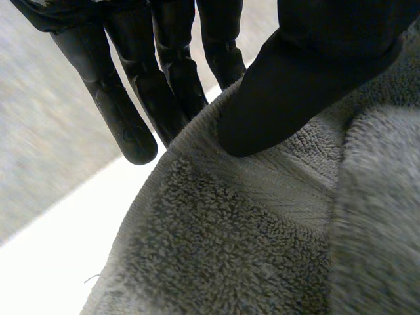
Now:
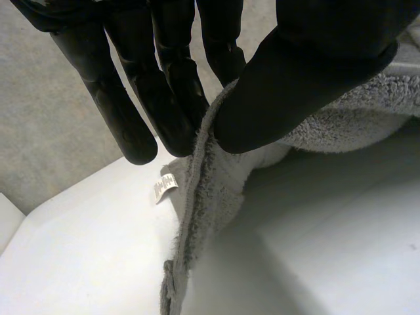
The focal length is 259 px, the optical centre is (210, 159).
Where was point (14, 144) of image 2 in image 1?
out of view
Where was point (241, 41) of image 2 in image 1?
hidden
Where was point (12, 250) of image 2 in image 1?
out of view
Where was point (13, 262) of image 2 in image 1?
out of view
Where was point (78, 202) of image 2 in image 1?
out of view
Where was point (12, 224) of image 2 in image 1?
out of view
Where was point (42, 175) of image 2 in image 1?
out of view
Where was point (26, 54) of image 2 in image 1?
out of view
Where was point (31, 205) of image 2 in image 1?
out of view
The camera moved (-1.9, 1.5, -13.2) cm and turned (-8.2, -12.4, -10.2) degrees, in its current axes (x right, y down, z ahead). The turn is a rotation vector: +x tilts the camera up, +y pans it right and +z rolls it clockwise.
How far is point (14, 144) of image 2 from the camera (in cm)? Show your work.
Same point in image 1: out of view, so can't triangulate
Depth ≈ 60.2 cm
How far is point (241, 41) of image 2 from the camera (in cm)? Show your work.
Same point in image 1: hidden, so can't triangulate
Depth ≈ 70.4 cm
